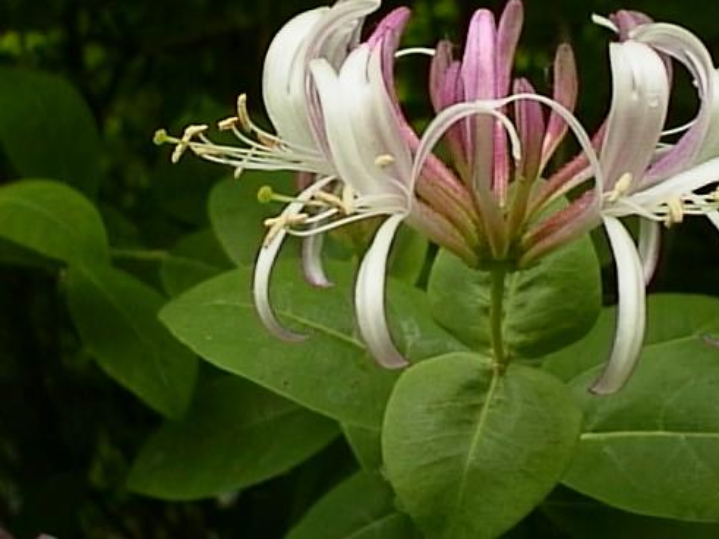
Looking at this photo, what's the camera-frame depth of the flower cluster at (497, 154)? 10.9 inches
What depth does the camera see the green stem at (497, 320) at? 11.1 inches
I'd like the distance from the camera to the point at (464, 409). 10.8 inches
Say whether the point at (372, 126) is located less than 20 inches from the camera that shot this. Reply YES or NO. YES
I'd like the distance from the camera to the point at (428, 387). 10.9 inches
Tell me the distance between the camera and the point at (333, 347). 11.8 inches
